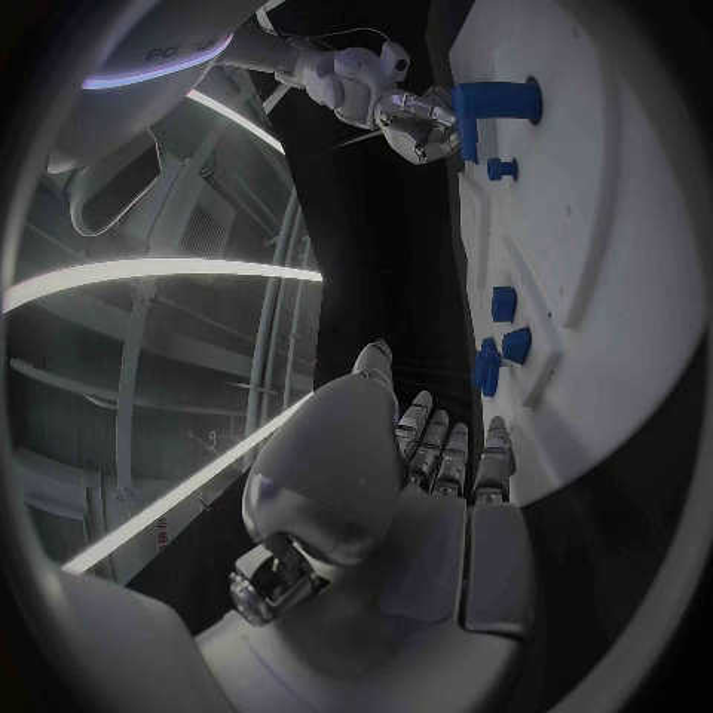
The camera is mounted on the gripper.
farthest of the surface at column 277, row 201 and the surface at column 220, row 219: surface at column 277, row 201
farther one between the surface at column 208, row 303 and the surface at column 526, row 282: surface at column 208, row 303
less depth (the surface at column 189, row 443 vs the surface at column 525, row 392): surface at column 525, row 392
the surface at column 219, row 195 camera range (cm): 195
